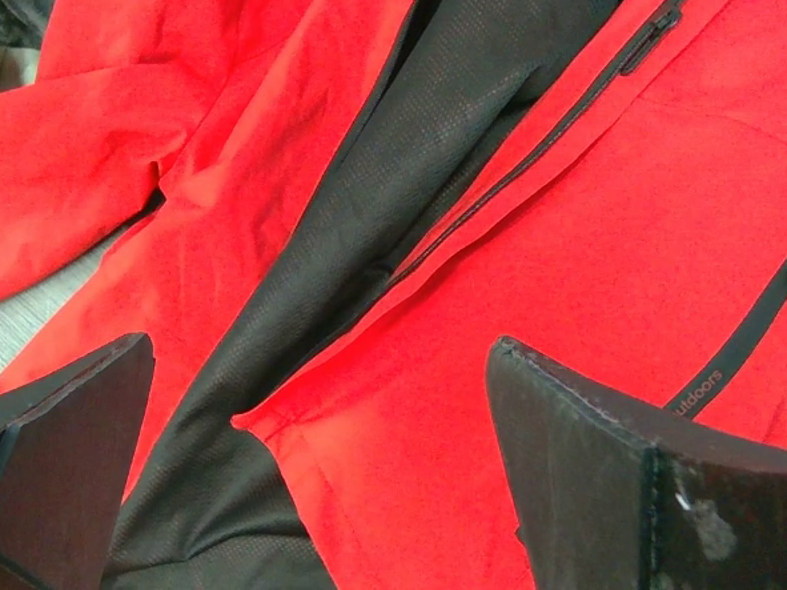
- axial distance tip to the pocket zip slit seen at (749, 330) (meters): 0.062
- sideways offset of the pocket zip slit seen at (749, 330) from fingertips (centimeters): right by 19.1
